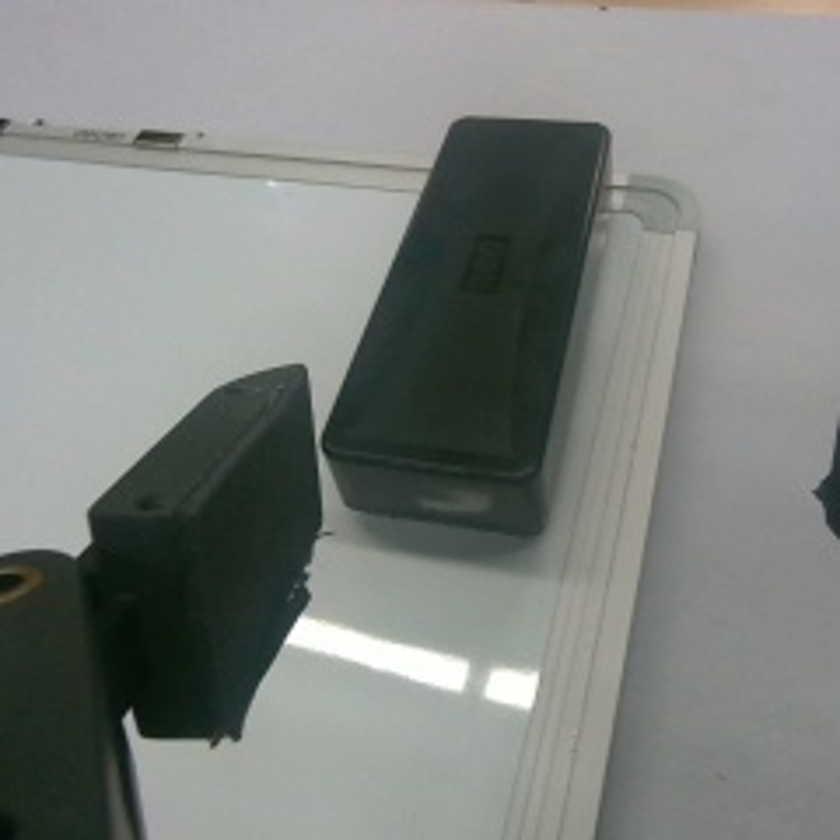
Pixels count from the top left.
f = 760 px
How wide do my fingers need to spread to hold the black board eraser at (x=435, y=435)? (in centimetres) 4.9 centimetres.
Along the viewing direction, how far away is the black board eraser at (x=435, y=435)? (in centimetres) 16.7 centimetres.
